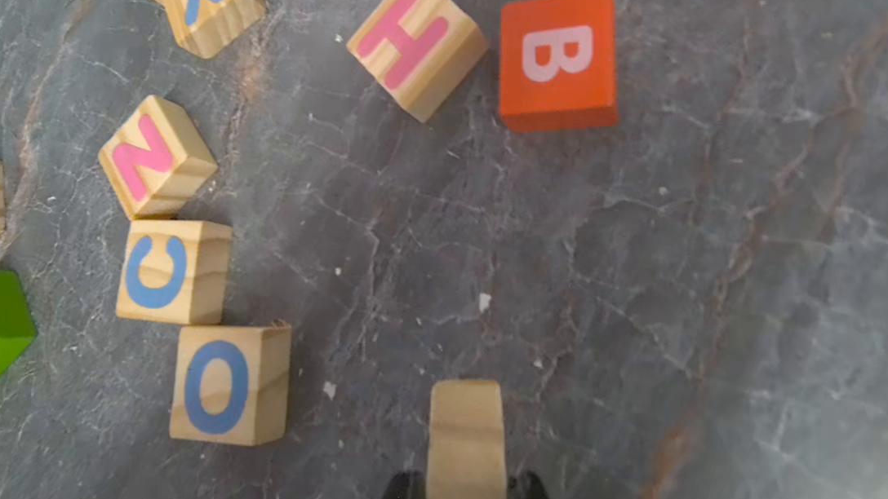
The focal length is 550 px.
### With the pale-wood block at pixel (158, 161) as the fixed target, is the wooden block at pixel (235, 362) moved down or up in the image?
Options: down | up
up

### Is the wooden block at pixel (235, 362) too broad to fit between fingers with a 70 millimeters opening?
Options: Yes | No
No

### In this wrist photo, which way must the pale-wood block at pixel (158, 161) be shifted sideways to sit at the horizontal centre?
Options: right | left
right

